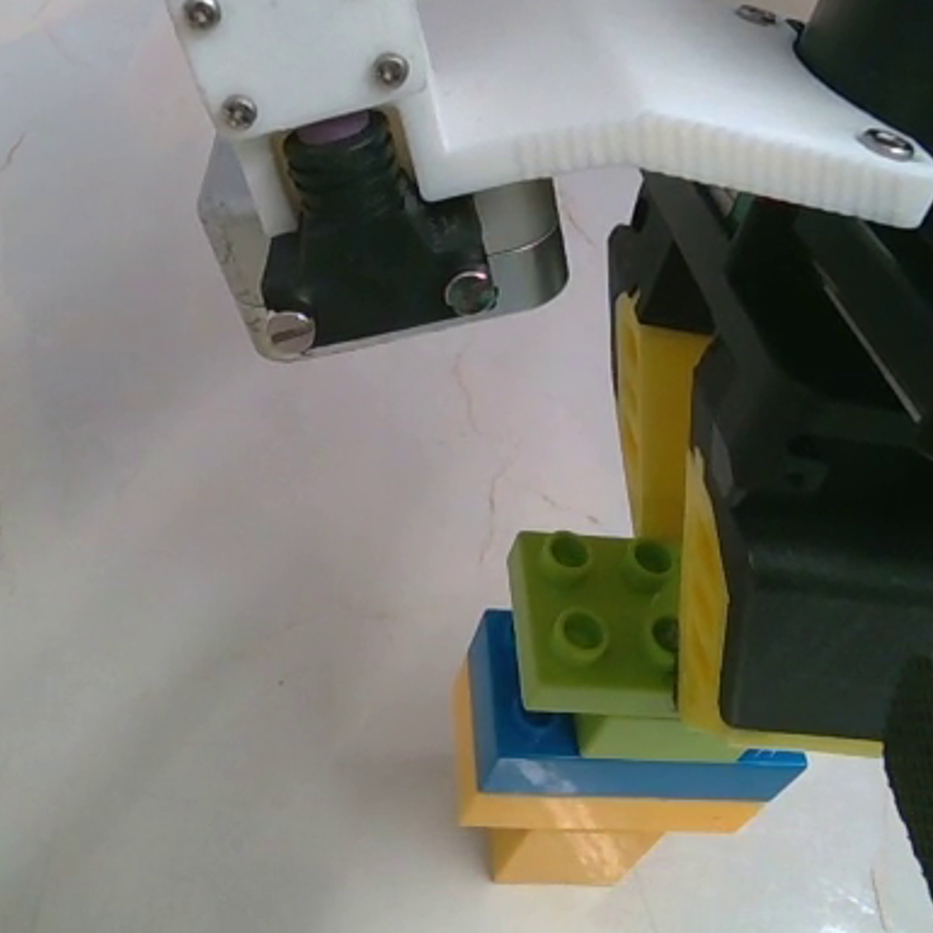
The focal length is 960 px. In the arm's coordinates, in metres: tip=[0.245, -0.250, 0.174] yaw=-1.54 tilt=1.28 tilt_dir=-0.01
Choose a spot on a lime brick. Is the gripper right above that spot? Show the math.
Lime brick: at (599, 619)
Going straight down, the gripper lands: below the picture
Error right in the picture ~ 0.038 m
Error up in the picture ~ 0.044 m
Picture right, in the arm's axes = (cos(yaw), sin(yaw)) = (cos(-1.54), sin(-1.54)) = (0.031, -1.000)
Picture up, in the arm's axes = (-sin(yaw), cos(yaw)) = (1.000, 0.031)
Move = error right * picture right + error up * picture up = 0.038 * (0.031, -1.000) + 0.044 * (1.000, 0.031) = (0.045, -0.037) m
Goal = tip + move = (0.245, -0.250) + (0.045, -0.037) = (0.290, -0.287) m
Length of the move = sqrt(0.045**2 + (-0.037)**2) = 0.058 m
Lined up (within 0.02 m)? 0.058 >= 0.02, so no
